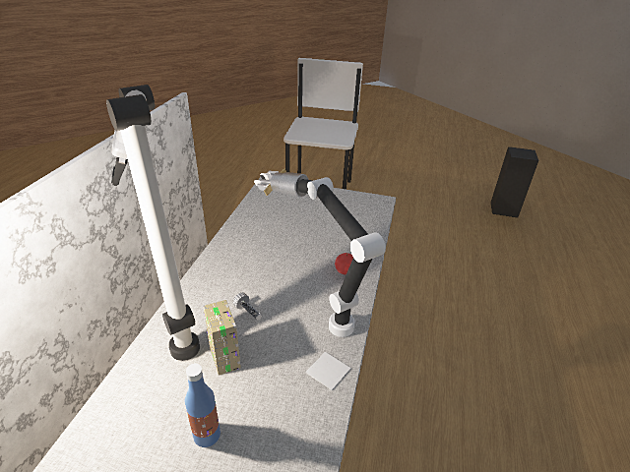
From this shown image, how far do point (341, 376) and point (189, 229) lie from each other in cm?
124.8

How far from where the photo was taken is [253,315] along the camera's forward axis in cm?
125.3

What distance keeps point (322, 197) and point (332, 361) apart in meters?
0.453

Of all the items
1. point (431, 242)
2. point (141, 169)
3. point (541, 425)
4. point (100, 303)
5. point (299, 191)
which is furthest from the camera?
point (431, 242)

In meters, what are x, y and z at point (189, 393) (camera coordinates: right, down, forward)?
(-0.252, 0.317, 0.877)

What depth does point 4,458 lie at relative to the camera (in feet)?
4.079

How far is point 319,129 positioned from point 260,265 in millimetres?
1626

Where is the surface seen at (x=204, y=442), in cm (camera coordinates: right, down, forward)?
(-24.1, 44.8, 95.0)

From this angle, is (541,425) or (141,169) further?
(541,425)

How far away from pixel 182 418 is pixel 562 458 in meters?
1.404

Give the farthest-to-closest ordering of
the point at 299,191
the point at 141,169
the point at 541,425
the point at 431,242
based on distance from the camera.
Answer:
the point at 431,242, the point at 541,425, the point at 299,191, the point at 141,169

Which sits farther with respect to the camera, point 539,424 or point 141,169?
point 539,424

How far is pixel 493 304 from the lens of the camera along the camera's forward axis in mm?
2248

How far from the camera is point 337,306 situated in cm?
117.3

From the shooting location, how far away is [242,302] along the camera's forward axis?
1.286m

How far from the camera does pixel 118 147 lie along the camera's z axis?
111.1 cm

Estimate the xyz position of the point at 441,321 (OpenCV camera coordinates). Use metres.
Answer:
(0.619, 0.417, 2.141)

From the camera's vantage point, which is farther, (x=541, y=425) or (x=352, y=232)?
(x=541, y=425)

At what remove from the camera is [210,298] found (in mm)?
1340

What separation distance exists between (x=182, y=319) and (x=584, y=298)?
2139mm

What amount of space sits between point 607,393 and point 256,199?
5.527ft

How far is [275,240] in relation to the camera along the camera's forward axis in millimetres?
1594

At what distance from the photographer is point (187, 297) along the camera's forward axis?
52.75 inches
